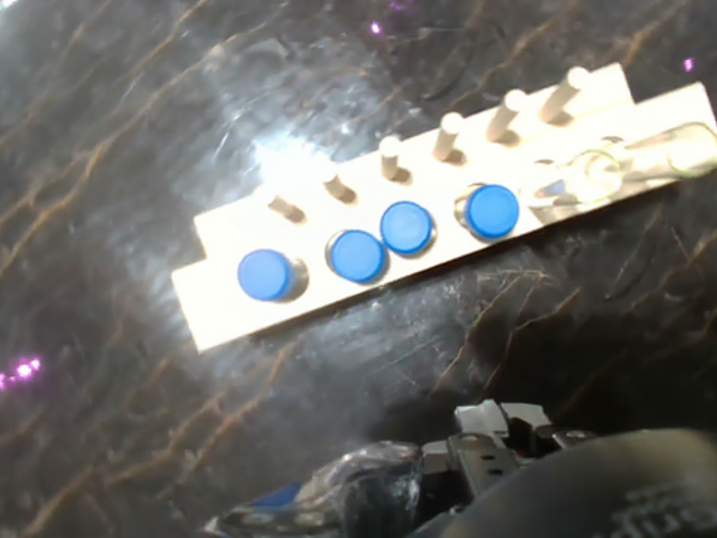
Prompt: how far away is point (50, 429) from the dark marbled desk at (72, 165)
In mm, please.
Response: roughly 143 millimetres

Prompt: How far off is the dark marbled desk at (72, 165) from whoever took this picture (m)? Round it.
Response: roughly 0.37 metres

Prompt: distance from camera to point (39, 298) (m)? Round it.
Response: roughly 0.37 metres

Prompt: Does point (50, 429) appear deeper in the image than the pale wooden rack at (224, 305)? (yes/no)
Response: yes

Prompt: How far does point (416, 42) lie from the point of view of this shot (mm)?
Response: roughly 366 millimetres

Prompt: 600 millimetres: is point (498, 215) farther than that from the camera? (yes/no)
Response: no

